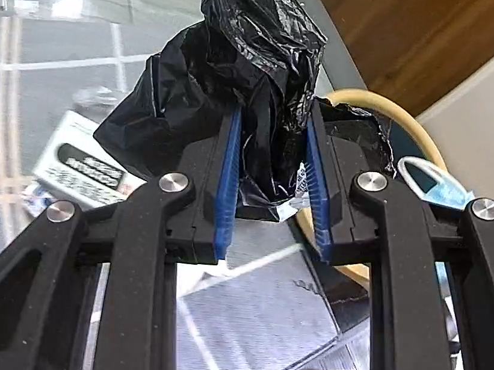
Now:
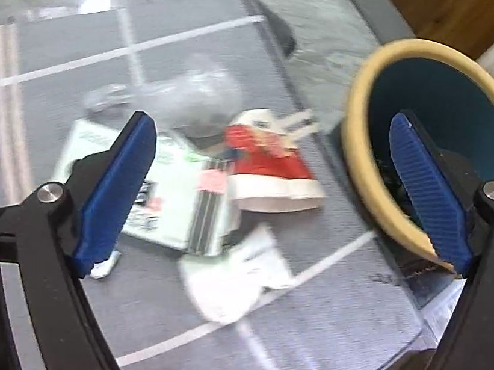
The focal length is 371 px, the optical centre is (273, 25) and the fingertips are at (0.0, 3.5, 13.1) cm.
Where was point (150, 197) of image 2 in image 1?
[121, 183]
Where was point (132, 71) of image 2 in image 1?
[117, 78]
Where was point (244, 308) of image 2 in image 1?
[184, 289]
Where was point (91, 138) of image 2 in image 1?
[80, 128]
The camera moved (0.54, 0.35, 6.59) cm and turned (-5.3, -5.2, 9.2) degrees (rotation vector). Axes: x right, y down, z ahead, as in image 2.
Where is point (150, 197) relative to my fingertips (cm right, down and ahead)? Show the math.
Same point in image 1: (121, 183)
Lens distortion: too large to triangulate
Estimated depth ≈ 22.5 cm
Right of the camera ≈ -8.4 cm
Down from the camera ≈ 11.8 cm
From the fingertips = (right, down, depth) − fingertips = (-8.4, 11.8, 22.5) − (0.0, 3.5, 13.1) = (-8.4, 8.3, 9.4) cm
Between the fingers? no
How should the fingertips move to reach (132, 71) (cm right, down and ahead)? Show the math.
Same point in image 1: (117, 78)
Lens distortion: too large to triangulate
Estimated depth ≈ 31.4 cm
Right of the camera ≈ -12.6 cm
Down from the camera ≈ 4.1 cm
From the fingertips = (right, down, depth) − fingertips = (-12.6, 4.1, 31.4) − (0.0, 3.5, 13.1) = (-12.6, 0.6, 18.3) cm
Between the fingers? no
